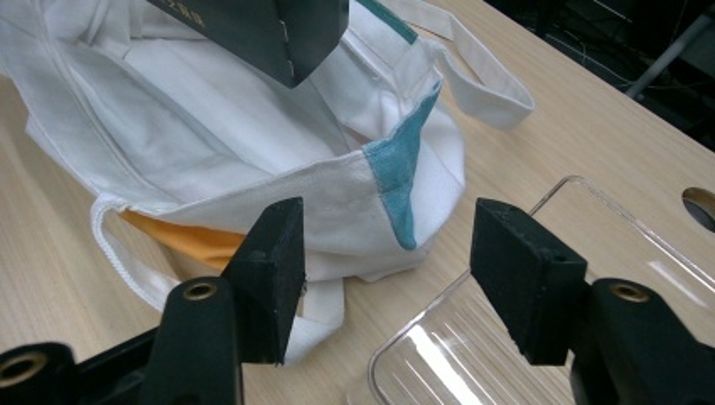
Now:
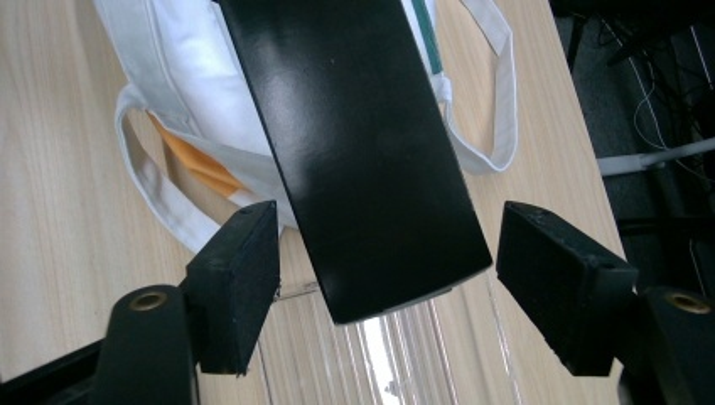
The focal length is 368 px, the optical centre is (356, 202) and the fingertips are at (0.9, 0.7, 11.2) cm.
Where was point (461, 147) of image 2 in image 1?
[480, 95]
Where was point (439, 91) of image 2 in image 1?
[428, 50]
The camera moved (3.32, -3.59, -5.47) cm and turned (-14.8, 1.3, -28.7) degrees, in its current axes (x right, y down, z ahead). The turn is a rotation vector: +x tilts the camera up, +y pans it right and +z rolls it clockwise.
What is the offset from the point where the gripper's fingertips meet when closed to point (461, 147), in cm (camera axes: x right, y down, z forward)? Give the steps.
In image 1: (480, 95)
Lens distortion: small
With the camera's turn undone = (480, 95) rotated by (14.8, -1.3, 28.7) degrees = (545, 68)
Shift in x = 545 - 461 = 84 px
Pixels from centre = 545 - 356 = 189 px
Depth = (focal length * move right - pixels from centre * move ahead) / shift = (368 * 3.32 - 189 * (-5.47)) / 84 = (1221.76 - (-1033.83)) / 84 = 2255.59 / 84 = 26.9 cm
Right of the camera = (x - centre x) * depth / focal length = (461 - 356) * 26.9 / 368 = 7.7 cm
Down from the camera = (y - centre y) * depth / focal length = (147 - 202) * 26.9 / 368 = -4.0 cm
Offset = (right, down, depth) - fingertips = (7.7, -4.0, 26.9) - (0.9, 0.7, 11.2) = (6.8, -4.7, 15.7) cm
Is that point where the fingertips would close? no
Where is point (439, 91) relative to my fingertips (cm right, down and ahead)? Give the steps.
In image 1: (428, 50)
Lens distortion: small
With the camera's turn undone = (428, 50) rotated by (14.8, -1.3, 28.7) degrees = (527, -9)
Shift in y = -9 - 91 = -100 px
Pixels from centre = -9 - 202 = -211 px
Depth = (focal length * move down - pixels from centre * move ahead) / shift = (368 * (-3.59) - (-211) * (-5.47)) / (-100) = (-1321.12 - 1154.17) / (-100) = -2475.29 / (-100) = 24.8 cm
Right of the camera = (x - centre x) * depth / focal length = (439 - 356) * 24.8 / 368 = 5.6 cm
Down from the camera = (y - centre y) * depth / focal length = (91 - 202) * 24.8 / 368 = -7.5 cm
Offset = (right, down, depth) - fingertips = (5.6, -7.5, 24.8) - (0.9, 0.7, 11.2) = (4.7, -8.2, 13.6) cm
Is that point where the fingertips would close? no
